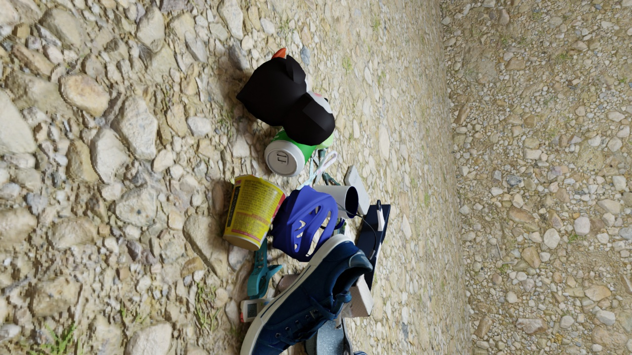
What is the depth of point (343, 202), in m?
1.055
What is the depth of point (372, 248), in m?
1.307
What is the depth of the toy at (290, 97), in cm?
88.0
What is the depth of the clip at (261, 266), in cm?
85.5
